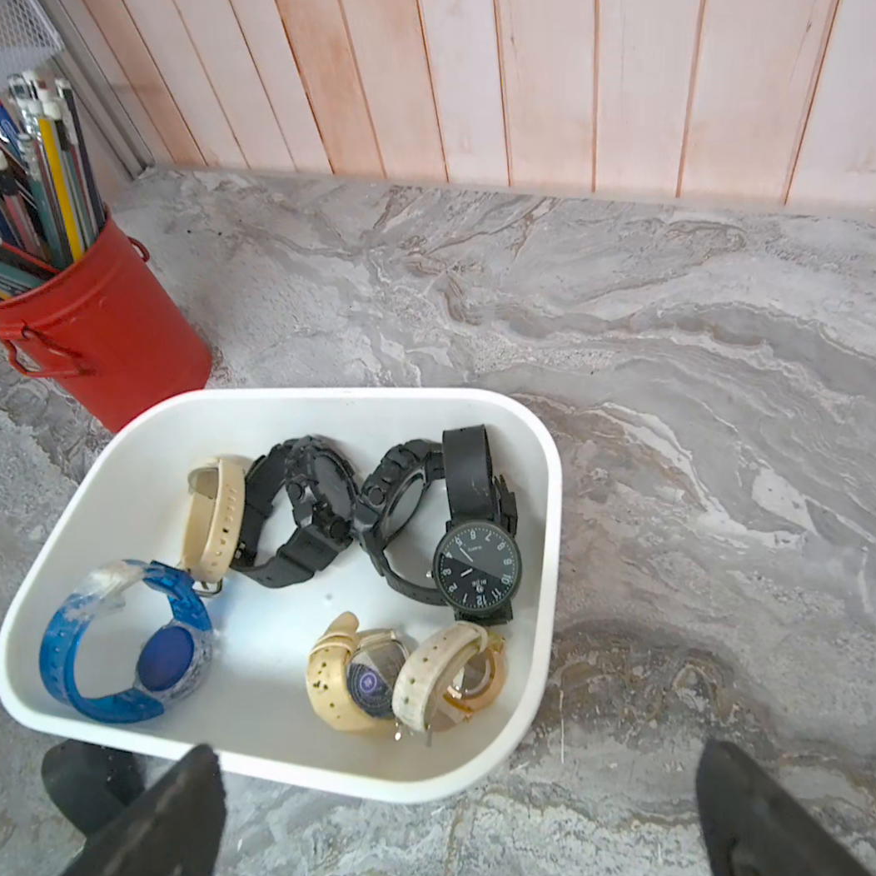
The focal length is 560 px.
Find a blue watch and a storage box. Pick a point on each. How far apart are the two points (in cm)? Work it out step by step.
Blue watch: at (133, 649), depth ≈ 28.7 cm
Storage box: at (307, 395), depth ≈ 30.9 cm
Difference in the image plane ≈ 14.9 cm
Depth difference = 30.9 − 28.7 = 2.2 cm
Straight-line distance = √(difference in the image plane² + depth difference²) = √(14.9² + 2.2²) = 15.1 cm
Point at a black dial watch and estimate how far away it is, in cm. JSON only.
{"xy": [475, 572], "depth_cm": 25.8}
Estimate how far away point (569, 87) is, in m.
0.421
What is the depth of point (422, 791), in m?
0.186
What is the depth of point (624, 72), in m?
0.398
